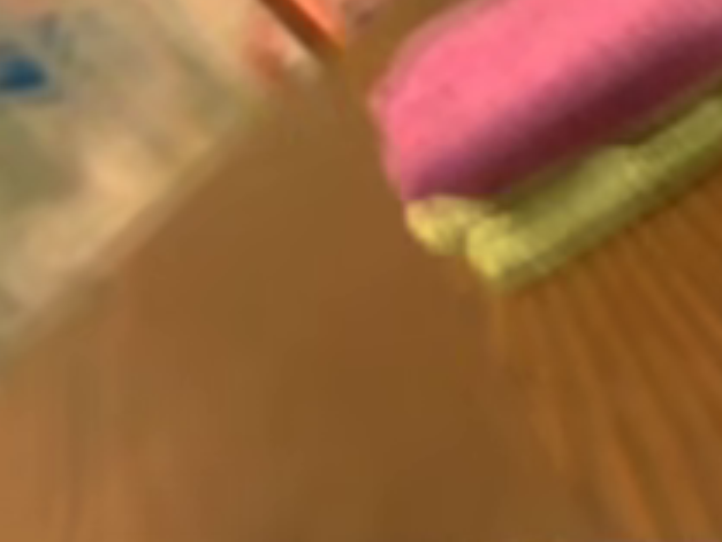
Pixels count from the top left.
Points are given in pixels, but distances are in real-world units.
Q1. Say how far the spot at <288, 22> is from the spot at <675, 277>.
A1. It's about 81.6 cm.

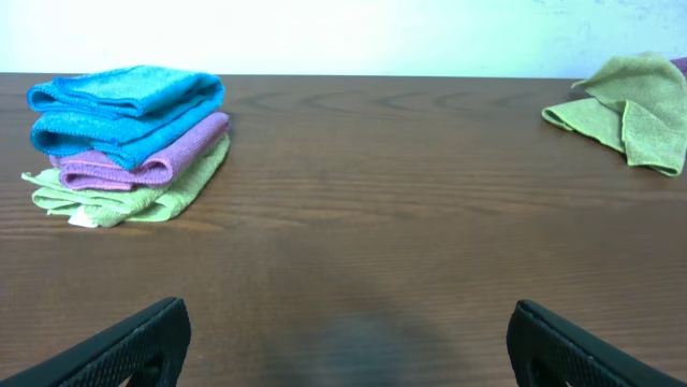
Q2. Say how far the folded purple cloth near <148, 165> is from the folded lime-green cloth near <122, 199>.
A2. It's about 3.7 cm.

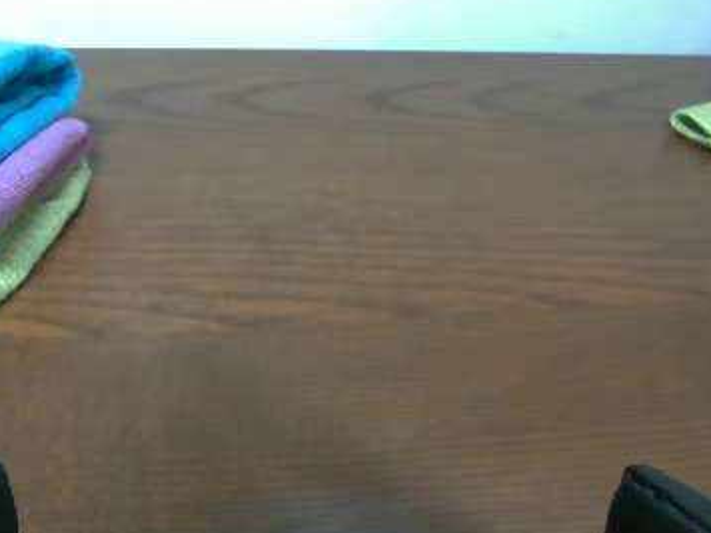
Q3. Say how far the spot at <440, 102> is from the spot at <596, 264>.
A3. It's about 20.9 cm.

